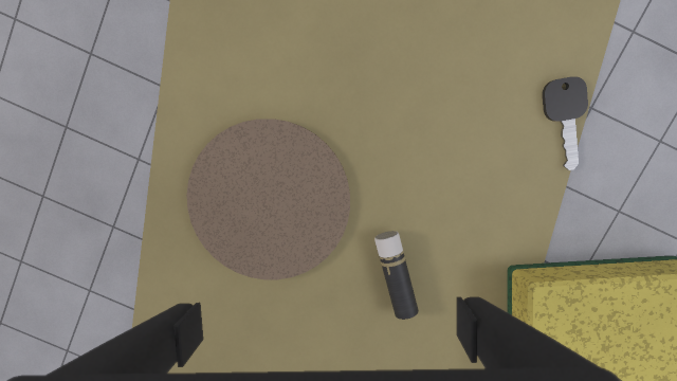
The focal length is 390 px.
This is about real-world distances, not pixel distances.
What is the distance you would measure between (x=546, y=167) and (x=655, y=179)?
6.4 centimetres

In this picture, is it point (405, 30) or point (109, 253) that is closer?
point (405, 30)

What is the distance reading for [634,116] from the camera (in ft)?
0.725

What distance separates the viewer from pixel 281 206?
0.748ft

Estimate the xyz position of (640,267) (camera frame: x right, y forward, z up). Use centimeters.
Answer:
(16.8, 21.8, -4.3)

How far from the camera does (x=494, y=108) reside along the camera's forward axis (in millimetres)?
221

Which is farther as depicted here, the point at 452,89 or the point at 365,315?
the point at 365,315

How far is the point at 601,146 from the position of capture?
0.735 feet

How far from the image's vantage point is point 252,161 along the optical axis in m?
0.224

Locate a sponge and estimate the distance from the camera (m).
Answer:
(604, 311), 0.208 m

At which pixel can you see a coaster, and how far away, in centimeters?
(268, 199), 22.7 centimeters

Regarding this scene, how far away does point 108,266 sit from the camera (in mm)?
240

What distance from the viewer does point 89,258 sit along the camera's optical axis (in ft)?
0.787

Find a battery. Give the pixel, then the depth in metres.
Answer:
(397, 274), 0.222 metres

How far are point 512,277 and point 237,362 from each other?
0.176m

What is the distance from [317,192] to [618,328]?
0.178 m

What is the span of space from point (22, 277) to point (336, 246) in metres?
0.196

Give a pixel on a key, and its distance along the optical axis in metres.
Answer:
(566, 112), 0.218 metres

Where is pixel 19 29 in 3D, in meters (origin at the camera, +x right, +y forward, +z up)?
(-0.178, 0.219, 0.090)

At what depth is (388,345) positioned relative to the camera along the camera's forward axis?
24.5 cm
